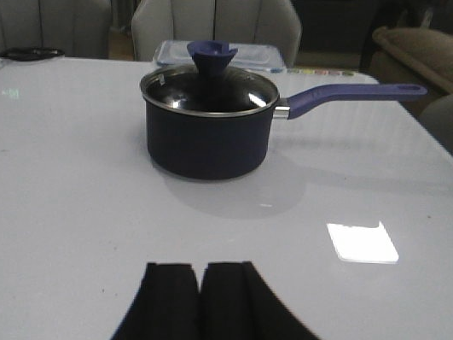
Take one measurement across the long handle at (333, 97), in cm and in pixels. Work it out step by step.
Real span ≈ 15.7 cm
Endpoints: (287, 105), (417, 85)
Span in the image = sqrt((417 - 287)^2 + (105 - 85)^2) = 132 px
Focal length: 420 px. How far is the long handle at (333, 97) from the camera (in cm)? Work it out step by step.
Distance = focal length * real span / span in the image = 420 * 15.7 / 132 = 50.0 cm
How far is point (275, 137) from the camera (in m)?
0.620
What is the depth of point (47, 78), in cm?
78.1
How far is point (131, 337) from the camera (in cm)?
8.4
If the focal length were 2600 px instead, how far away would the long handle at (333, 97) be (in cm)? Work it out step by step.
Distance = focal length * real span / span in the image = 2600 * 15.7 / 132 = 309.2 cm
